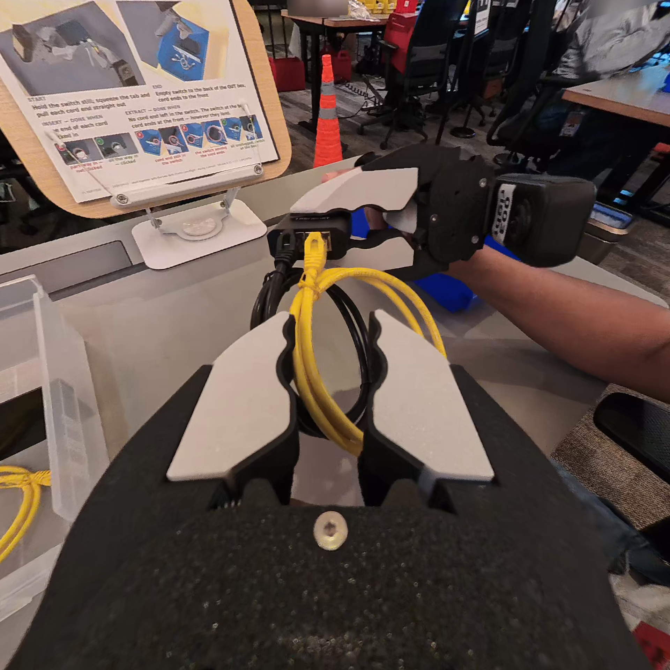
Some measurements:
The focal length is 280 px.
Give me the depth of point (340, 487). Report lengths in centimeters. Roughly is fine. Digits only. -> 29
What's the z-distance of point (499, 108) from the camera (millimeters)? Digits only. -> 3412
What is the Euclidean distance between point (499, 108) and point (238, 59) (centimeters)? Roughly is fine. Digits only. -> 438
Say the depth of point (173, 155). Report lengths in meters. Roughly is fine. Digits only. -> 0.39
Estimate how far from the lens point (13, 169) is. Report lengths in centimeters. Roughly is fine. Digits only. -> 123
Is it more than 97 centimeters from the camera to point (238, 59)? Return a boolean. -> False
